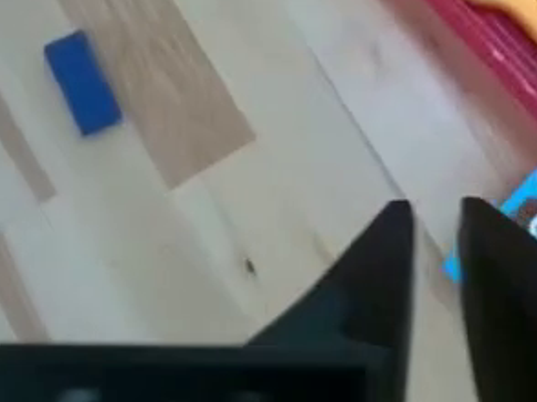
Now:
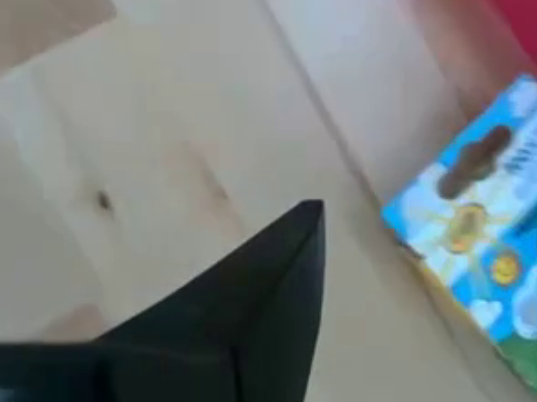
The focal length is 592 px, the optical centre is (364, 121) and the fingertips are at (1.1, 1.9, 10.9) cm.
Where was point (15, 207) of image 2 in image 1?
[193, 272]
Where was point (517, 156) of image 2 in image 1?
out of view
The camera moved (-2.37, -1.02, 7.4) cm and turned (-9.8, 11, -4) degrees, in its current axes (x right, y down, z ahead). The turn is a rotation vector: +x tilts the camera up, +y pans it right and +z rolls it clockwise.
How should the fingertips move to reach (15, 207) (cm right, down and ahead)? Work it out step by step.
Match in image 1: (193, 272)
Lens distortion: small
With the camera's turn undone = (193, 272) rotated by (9.8, -11, 4) degrees = (60, 158)
Shift in y = 158 − 207 = -49 px
Pixels from centre = 158 − 121 = 37 px
Depth = (focal length × move down − pixels from centre × move ahead) / shift = (592 × (-1.02) − 37 × 7.4) / (-49) = (-603.84 − 273.8) / (-49) = -877.64 / (-49) = 17.9 cm
Right of the camera = (x − centre x) × depth / focal length = (15 − 364) × 17.9 / 592 = -10.6 cm
Down from the camera = (y − centre y) × depth / focal length = (207 − 121) × 17.9 / 592 = 2.6 cm
Offset = (right, down, depth) − fingertips = (-10.6, 2.6, 17.9) − (1.1, 1.9, 10.9) = (-11.7, 0.7, 7.0) cm
Between the fingers? no
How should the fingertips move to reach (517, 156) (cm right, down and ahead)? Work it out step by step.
Match in image 1: out of view, so can't triangulate
Depth by eye ≈ 19.6 cm
Right of the camera = (x − centre x) × depth / focal length = (517 − 364) × 19.6 / 592 = 5.1 cm
Down from the camera = (y − centre y) × depth / focal length = (156 − 121) × 19.6 / 592 = 1.2 cm
Offset = (right, down, depth) − fingertips = (5.1, 1.2, 19.6) − (1.1, 1.9, 10.9) = (4.0, -0.7, 8.7) cm
Between the fingers? no
